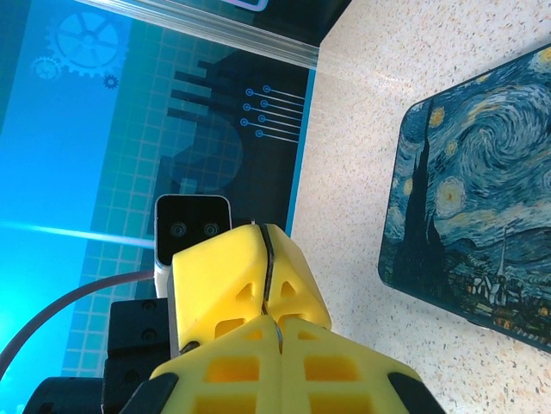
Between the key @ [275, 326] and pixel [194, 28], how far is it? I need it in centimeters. 80.7 centimeters
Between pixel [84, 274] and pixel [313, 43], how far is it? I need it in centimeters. 71.6 centimeters
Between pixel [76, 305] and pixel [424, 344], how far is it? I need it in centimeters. 65.5 centimeters
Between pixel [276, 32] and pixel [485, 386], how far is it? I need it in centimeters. 77.2 centimeters
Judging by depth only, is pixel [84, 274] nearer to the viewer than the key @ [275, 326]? nope
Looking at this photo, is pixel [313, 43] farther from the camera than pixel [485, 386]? yep
